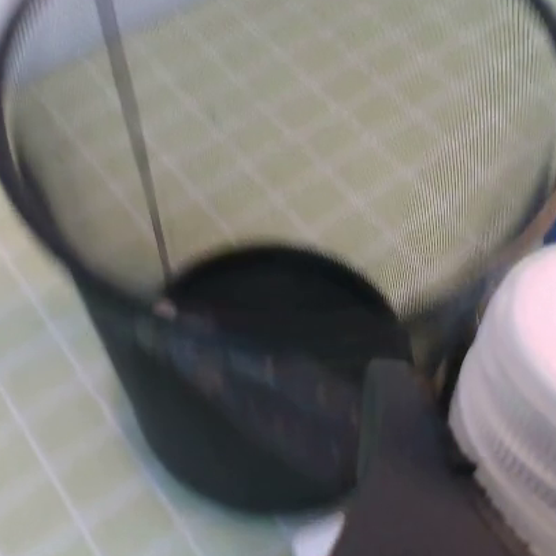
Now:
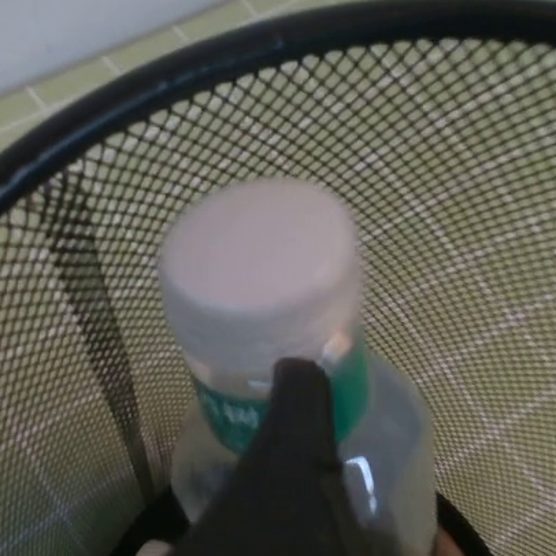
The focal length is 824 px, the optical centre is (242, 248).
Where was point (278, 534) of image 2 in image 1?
on the gripper
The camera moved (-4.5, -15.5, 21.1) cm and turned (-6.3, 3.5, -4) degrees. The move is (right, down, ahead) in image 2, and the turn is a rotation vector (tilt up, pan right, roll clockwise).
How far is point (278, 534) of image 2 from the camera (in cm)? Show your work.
Same point in image 1: it moves with the camera, so can't triangulate
Estimated depth ~ 6.7 cm
